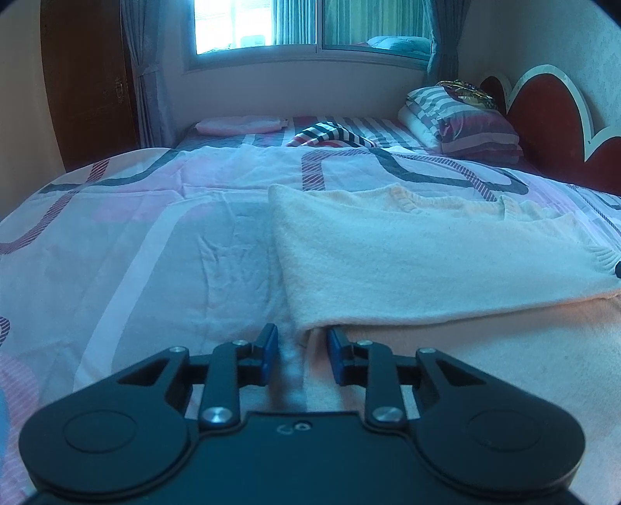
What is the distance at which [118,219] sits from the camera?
10.00 inches

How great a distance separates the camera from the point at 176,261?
21.0cm

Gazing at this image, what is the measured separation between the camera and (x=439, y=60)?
137.4cm

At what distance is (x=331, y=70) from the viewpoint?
4.932 feet

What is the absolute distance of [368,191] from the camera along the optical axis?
0.291 meters

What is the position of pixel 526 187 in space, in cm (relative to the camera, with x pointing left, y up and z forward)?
(-35.7, 12.3, 35.0)

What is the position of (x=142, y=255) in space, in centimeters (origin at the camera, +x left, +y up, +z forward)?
(13.4, 0.7, 21.4)

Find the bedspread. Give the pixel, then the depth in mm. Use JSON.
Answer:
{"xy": [155, 241], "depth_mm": 228}

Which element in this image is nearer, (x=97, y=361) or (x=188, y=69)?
(x=97, y=361)

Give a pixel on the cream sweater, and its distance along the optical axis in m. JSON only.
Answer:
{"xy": [427, 264], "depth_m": 0.199}

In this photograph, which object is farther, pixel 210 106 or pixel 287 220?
pixel 210 106

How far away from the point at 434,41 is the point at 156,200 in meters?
1.976

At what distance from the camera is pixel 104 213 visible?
0.862 feet

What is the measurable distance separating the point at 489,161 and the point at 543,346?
4.531ft

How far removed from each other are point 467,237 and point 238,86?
5.799 ft

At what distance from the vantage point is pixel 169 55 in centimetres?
132.4

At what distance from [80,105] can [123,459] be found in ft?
7.896

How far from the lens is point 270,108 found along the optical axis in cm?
162.7

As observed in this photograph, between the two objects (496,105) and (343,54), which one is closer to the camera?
(496,105)
